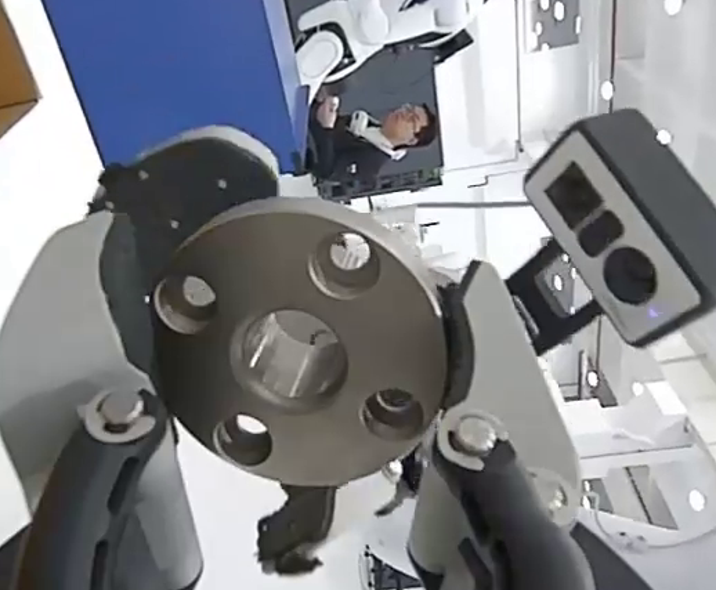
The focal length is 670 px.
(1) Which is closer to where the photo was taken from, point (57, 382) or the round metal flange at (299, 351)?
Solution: point (57, 382)
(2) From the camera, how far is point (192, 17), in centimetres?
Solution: around 86.8 centimetres
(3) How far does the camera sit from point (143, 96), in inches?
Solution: around 36.7 inches
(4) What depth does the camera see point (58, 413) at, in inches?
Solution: around 3.7 inches
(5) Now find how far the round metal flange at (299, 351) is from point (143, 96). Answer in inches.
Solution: around 35.7 inches
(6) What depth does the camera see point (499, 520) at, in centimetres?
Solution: around 8.0 centimetres
